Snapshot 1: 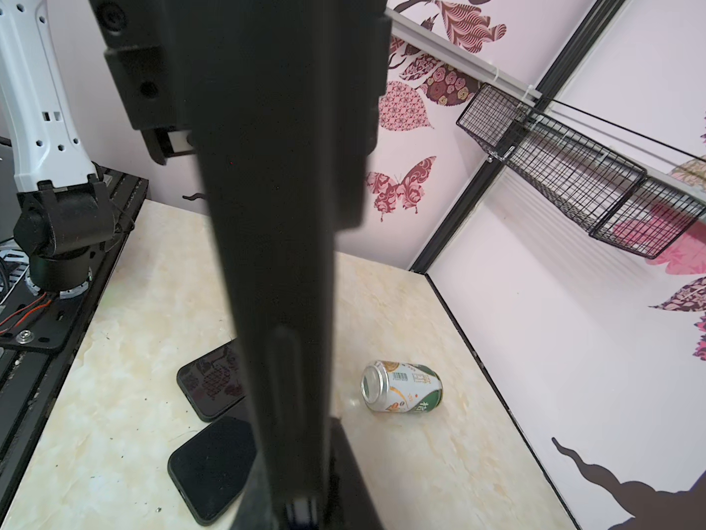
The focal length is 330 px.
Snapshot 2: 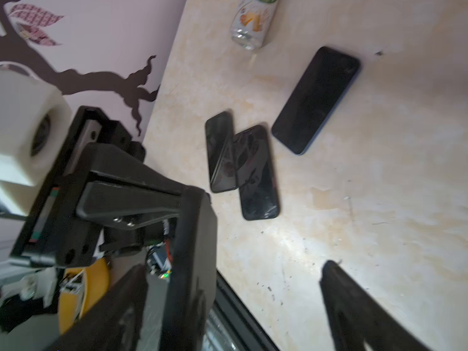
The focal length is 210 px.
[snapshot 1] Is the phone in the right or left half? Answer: Left.
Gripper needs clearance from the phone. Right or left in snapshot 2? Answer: Left.
